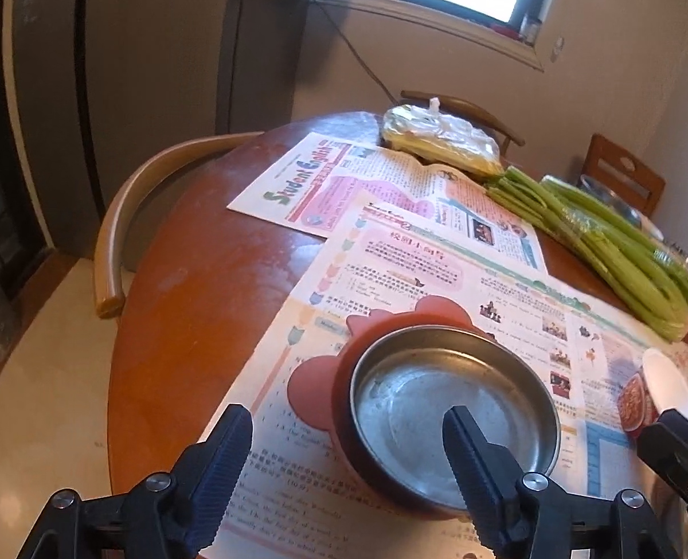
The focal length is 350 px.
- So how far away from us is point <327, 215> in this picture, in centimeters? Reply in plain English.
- The distance from the camera to point <327, 215> is 37.3 centimeters.
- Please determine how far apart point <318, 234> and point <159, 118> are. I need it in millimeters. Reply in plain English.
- In the real scene, point <318, 234> and point <159, 118> are separated by 724 millimeters, point to point.
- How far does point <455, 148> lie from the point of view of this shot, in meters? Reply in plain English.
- Point <455, 148> is at a depth of 0.515 meters.
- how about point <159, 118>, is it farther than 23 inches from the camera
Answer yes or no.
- Yes.
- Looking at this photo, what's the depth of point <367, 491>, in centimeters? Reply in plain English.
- The z-distance from the camera to point <367, 491> is 18.2 centimeters.
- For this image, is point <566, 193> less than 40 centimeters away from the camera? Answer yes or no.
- No.
